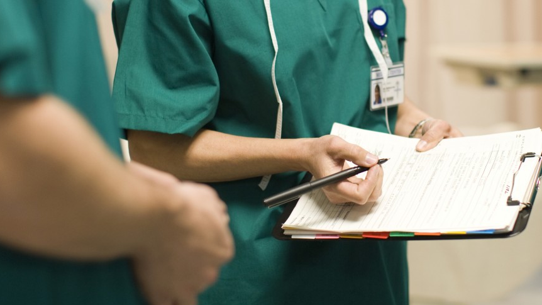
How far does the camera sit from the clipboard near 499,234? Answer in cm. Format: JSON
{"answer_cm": 102.4}

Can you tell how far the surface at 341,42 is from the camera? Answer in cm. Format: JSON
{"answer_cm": 126.7}

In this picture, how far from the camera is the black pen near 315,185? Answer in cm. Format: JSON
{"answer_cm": 111.6}

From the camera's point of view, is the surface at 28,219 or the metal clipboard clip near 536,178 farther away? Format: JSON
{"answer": "metal clipboard clip near 536,178"}

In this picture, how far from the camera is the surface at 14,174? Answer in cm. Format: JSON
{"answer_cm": 77.5}

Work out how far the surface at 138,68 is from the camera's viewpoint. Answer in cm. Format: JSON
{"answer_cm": 118.2}

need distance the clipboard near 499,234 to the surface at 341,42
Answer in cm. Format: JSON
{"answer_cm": 36.0}

